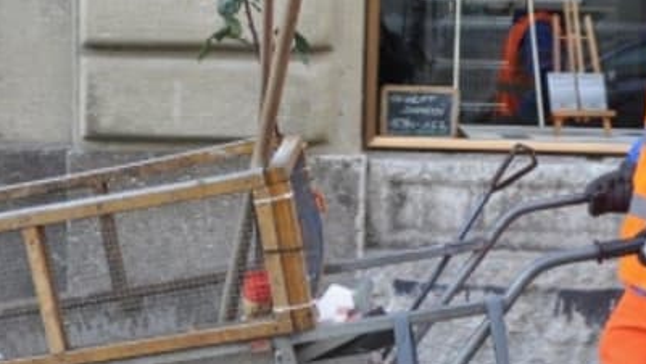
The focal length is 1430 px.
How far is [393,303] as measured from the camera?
5.28 metres

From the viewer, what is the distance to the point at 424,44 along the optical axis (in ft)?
19.3

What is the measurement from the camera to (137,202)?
10.2 feet

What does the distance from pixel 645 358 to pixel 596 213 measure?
47cm

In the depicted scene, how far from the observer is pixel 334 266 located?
3879 millimetres

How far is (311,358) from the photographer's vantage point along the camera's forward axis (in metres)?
3.31

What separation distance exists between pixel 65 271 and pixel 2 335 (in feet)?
0.85

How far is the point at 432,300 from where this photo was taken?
5.23 m

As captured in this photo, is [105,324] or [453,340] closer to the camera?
[105,324]

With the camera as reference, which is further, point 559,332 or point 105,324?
point 559,332

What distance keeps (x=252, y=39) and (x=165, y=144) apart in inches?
22.5

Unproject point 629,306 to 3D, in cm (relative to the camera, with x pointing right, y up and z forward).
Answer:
(80, -33, 375)

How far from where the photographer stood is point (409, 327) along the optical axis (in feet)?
10.5

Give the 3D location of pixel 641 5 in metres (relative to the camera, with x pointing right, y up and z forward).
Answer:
(1.31, 0.72, 5.98)

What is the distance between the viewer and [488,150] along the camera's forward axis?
5666 millimetres

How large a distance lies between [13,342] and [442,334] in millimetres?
2050

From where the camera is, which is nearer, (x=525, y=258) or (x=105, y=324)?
(x=105, y=324)

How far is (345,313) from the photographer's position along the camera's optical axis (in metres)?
3.44

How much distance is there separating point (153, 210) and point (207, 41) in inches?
73.3

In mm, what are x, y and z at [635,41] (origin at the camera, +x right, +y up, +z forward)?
(1286, 578, 5996)

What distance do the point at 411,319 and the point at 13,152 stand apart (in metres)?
2.73
